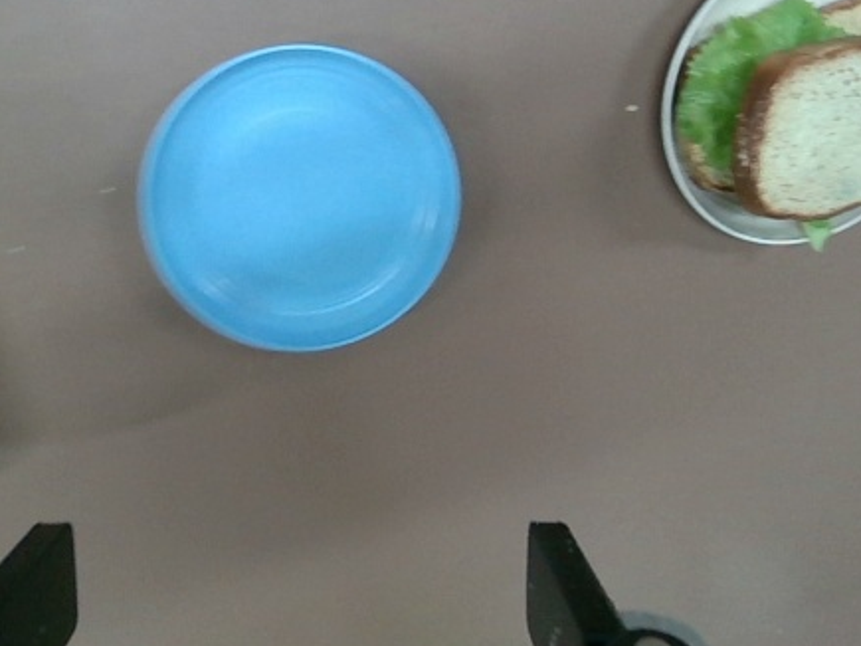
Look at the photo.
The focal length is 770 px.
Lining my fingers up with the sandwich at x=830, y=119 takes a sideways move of two hundred ninety-eight millimetres right.
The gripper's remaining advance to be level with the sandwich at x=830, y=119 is three hundred seven millimetres.
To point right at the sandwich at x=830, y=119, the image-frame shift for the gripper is up.
